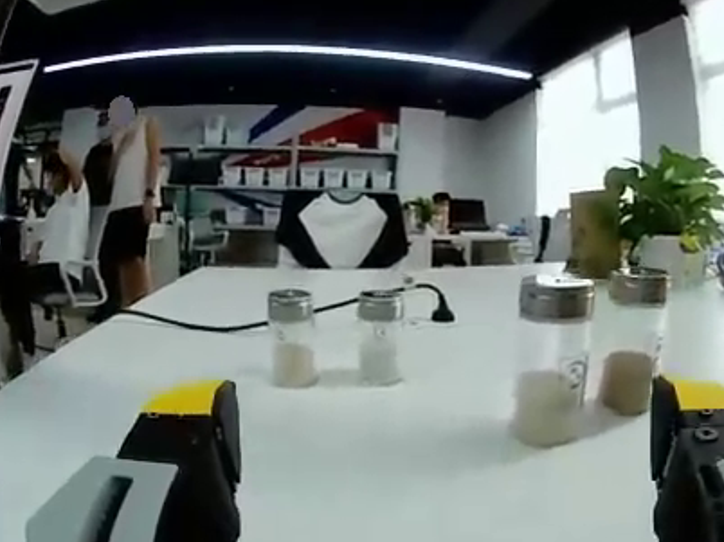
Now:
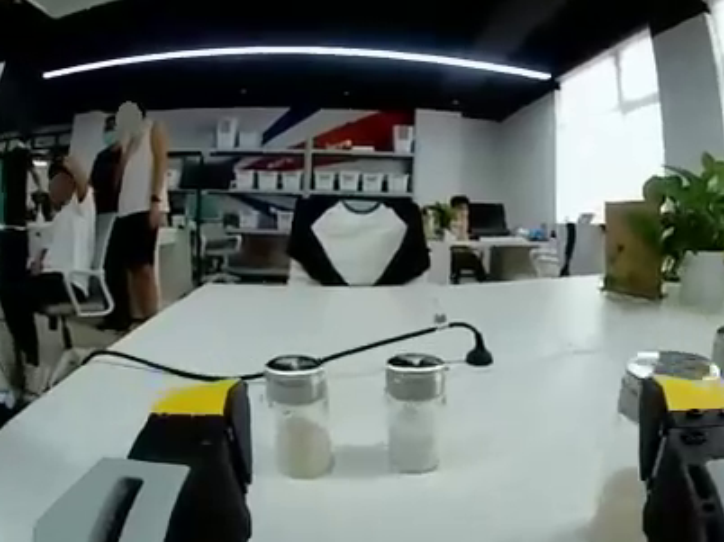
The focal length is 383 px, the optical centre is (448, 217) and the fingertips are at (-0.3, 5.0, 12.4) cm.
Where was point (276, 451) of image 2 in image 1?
[271, 370]
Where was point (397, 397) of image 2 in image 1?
[367, 319]
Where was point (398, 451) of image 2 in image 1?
[369, 366]
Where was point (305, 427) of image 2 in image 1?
[296, 349]
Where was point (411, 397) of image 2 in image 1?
[379, 318]
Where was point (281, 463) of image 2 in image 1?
[276, 378]
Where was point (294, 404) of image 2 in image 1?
[288, 321]
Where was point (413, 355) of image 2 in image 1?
[379, 290]
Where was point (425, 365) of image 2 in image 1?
[388, 297]
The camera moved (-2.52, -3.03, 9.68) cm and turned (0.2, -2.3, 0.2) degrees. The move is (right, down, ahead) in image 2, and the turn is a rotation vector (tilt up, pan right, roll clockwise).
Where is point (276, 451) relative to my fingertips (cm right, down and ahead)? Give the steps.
Same point in image 1: (271, 370)
Lens distortion: too large to triangulate
Depth by eye ≈ 22.5 cm
Right of the camera ≈ -12.8 cm
Down from the camera ≈ 17.4 cm
From the fingertips = (right, down, depth) - fingertips = (-12.8, 17.4, 22.5) - (-0.3, 5.0, 12.4) = (-12.5, 12.4, 10.1) cm
Between the fingers? no
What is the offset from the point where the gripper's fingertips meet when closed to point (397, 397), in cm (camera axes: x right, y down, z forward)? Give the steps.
Same point in image 1: (367, 319)
Lens distortion: too large to triangulate
Depth by eye ≈ 24.5 cm
Right of the camera ≈ -3.6 cm
Down from the camera ≈ 12.5 cm
From the fingertips = (right, down, depth) - fingertips = (-3.6, 12.5, 24.5) - (-0.3, 5.0, 12.4) = (-3.3, 7.5, 12.1) cm
Between the fingers? no
